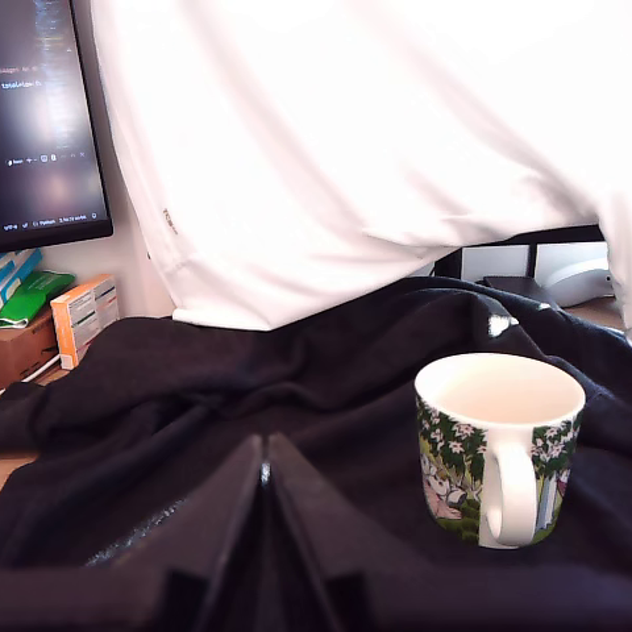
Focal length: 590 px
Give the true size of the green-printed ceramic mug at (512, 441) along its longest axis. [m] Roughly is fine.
0.10 meters

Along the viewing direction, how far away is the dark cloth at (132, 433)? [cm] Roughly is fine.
43 centimeters

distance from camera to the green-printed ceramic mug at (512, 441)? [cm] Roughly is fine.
27 centimeters

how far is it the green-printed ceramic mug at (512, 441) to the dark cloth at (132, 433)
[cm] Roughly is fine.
25 centimeters

